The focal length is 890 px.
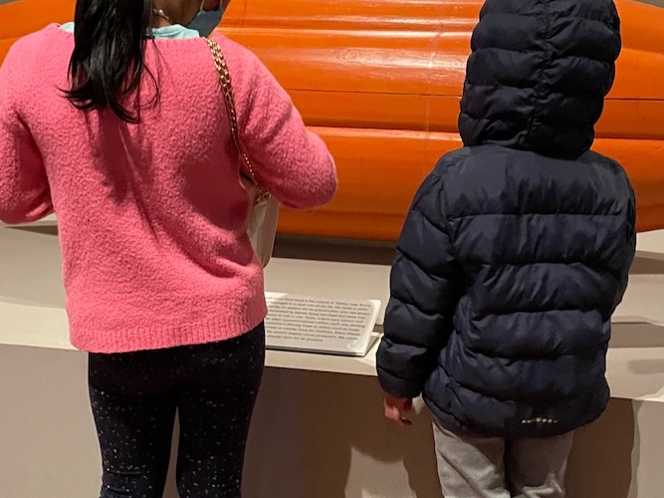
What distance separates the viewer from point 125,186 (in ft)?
3.91

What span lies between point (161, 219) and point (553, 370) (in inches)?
23.6

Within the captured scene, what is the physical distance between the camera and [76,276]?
49.2 inches

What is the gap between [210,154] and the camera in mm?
1184

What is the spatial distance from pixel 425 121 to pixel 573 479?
2.91ft

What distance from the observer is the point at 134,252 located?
121 cm

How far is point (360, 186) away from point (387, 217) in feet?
0.41

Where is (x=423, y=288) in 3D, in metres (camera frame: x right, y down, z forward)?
(0.13, 0.06, 1.30)

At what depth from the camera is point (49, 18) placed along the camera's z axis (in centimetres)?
240

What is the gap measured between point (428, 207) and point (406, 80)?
0.87 metres

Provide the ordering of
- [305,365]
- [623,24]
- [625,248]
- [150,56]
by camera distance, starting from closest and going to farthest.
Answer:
1. [150,56]
2. [625,248]
3. [305,365]
4. [623,24]

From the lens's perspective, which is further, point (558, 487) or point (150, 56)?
point (558, 487)

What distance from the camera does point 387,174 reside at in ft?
6.94

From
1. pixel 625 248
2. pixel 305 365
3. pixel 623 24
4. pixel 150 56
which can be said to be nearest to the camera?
pixel 150 56

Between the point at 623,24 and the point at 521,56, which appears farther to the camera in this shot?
the point at 623,24

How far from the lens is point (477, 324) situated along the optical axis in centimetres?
130

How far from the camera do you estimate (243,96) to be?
1.16m

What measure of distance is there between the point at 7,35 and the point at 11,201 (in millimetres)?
1361

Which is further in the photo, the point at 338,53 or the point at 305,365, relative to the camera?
the point at 338,53

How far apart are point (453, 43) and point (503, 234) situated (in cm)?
100

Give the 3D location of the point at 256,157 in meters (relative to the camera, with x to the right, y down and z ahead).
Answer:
(-0.10, -0.12, 1.22)

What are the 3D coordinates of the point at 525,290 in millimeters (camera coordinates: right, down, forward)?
(274, 58, 1278)

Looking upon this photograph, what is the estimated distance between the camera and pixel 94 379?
132cm
